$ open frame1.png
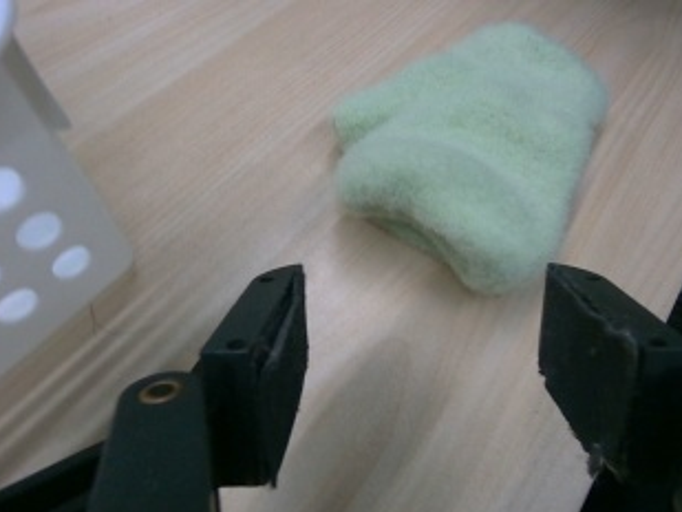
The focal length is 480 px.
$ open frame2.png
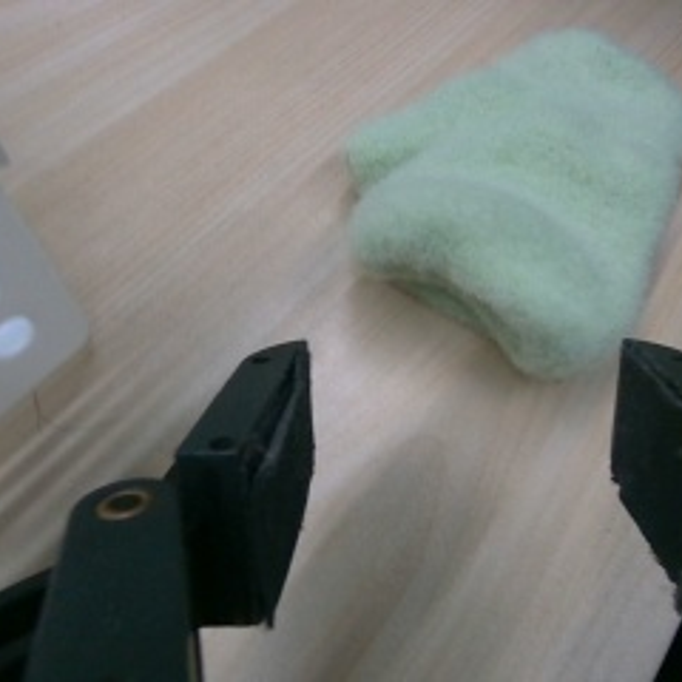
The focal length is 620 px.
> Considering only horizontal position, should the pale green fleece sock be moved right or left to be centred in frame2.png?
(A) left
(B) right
(A)
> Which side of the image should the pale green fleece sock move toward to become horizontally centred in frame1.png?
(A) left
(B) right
(A)
